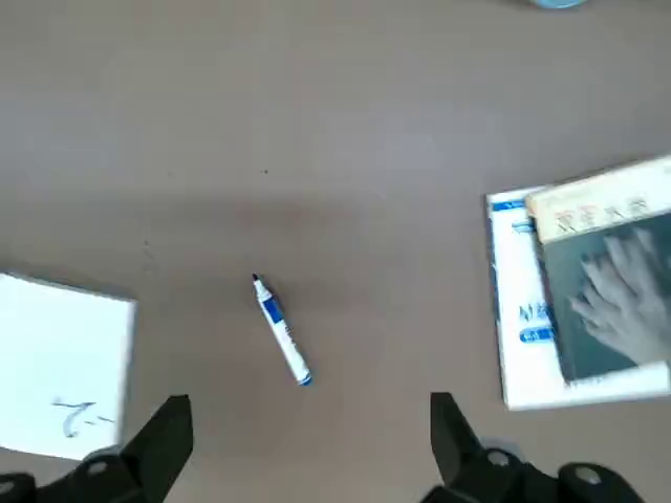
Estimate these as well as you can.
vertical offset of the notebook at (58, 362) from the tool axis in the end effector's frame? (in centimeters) down 10
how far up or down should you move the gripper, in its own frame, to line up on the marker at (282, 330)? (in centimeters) down 6
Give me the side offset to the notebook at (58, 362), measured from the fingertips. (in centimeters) left 31
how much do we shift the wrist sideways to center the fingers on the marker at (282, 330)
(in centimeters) left 5
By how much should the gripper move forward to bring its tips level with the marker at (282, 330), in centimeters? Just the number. 28
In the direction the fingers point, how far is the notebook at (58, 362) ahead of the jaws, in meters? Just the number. 0.29
